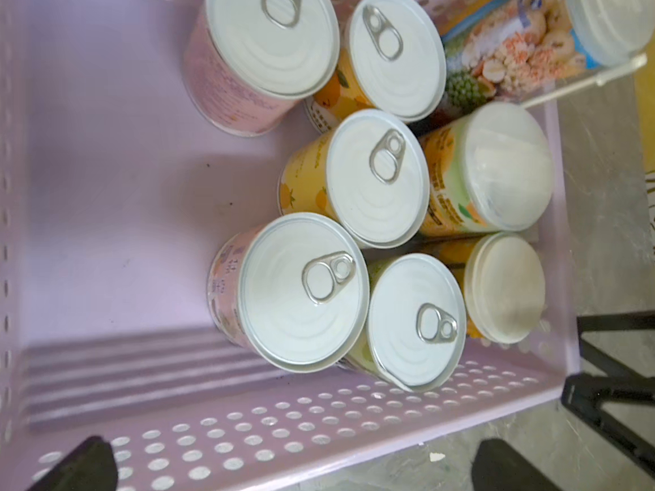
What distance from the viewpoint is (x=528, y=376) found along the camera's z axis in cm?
27.2

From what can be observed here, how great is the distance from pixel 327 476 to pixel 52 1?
317 mm

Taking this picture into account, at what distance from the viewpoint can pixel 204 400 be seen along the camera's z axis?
0.220 meters

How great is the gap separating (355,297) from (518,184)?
0.435ft

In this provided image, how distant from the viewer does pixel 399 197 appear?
0.759ft

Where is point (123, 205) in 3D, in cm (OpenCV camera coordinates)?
(-11.6, -2.1, 20.3)

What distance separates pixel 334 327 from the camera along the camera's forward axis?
0.660 ft

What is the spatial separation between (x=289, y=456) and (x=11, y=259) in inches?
6.04

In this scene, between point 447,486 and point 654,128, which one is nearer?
point 447,486

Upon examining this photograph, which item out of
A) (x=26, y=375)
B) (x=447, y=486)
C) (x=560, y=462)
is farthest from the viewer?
(x=560, y=462)

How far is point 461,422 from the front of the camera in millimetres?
219

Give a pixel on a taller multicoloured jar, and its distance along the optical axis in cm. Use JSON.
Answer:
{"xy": [564, 3], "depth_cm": 20.2}

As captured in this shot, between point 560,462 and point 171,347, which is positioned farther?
point 560,462

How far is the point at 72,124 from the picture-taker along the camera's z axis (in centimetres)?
19.1

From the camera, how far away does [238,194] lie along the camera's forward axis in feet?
0.786

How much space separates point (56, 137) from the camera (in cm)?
18.7

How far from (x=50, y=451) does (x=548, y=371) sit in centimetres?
29.9

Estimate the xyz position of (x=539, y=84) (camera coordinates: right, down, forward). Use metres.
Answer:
(0.127, -0.092, 0.246)
